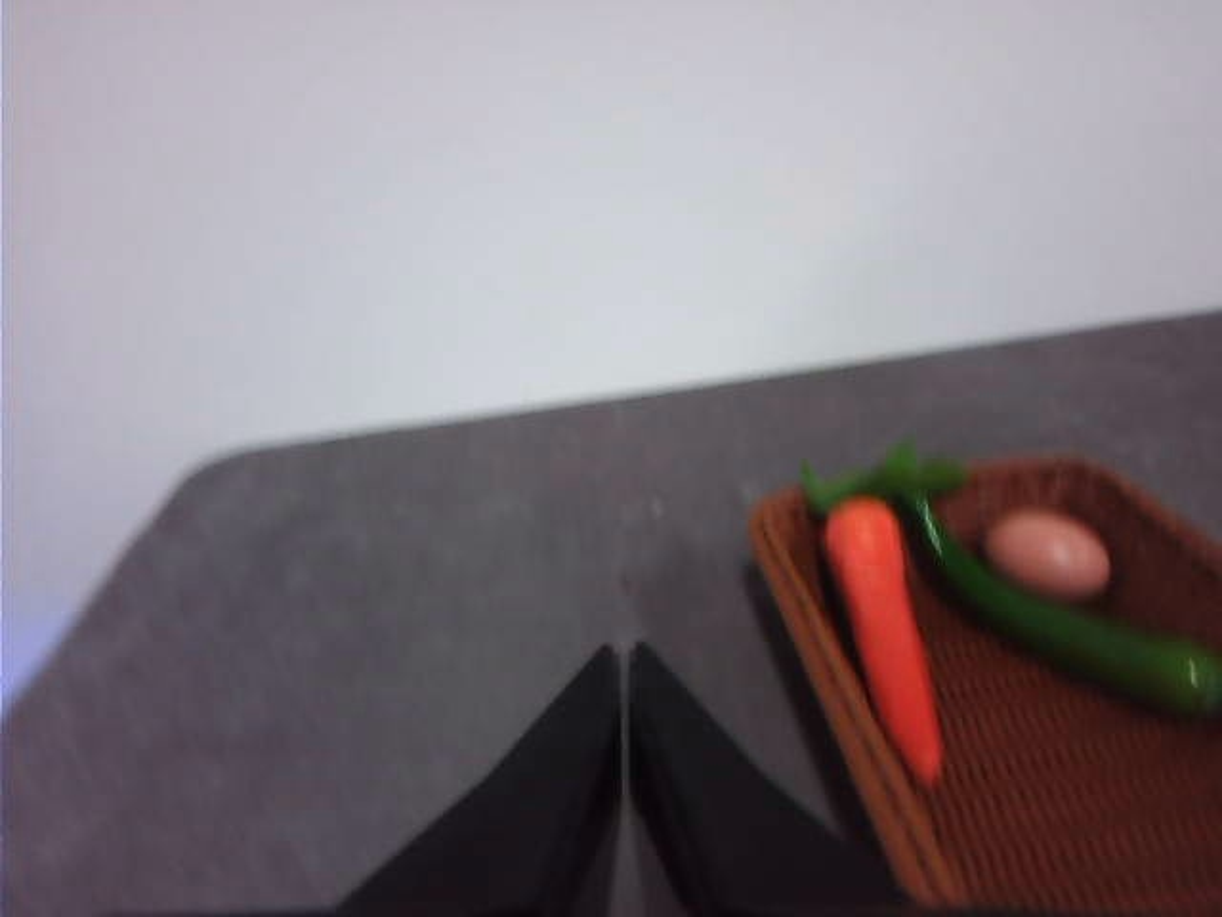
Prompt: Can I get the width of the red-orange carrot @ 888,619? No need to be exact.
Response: Around 0.03 meters.

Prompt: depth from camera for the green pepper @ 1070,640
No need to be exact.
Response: Around 0.39 meters.

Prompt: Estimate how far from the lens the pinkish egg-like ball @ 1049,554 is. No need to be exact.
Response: Around 0.43 meters.

